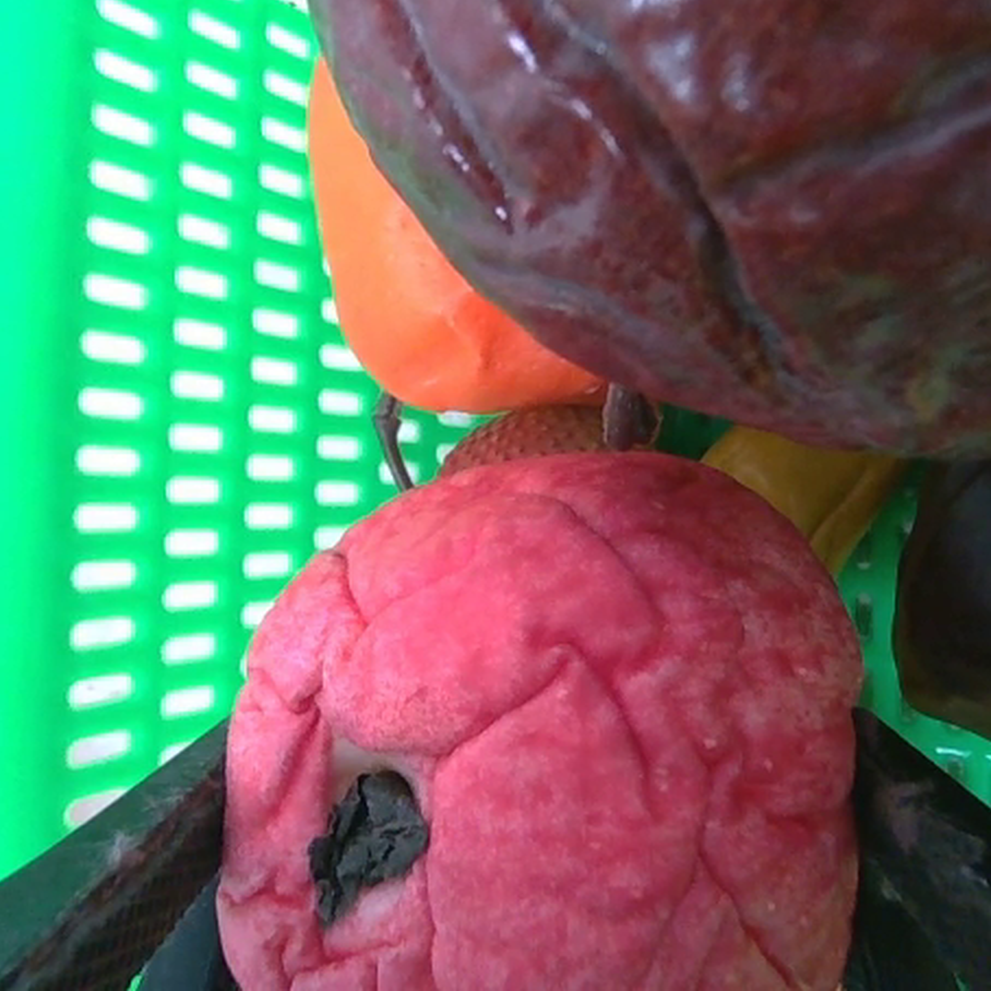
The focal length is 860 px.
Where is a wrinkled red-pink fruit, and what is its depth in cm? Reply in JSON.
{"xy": [551, 730], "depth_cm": 6.6}
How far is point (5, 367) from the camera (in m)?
0.098
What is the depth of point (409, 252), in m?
0.101
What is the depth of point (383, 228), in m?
0.103
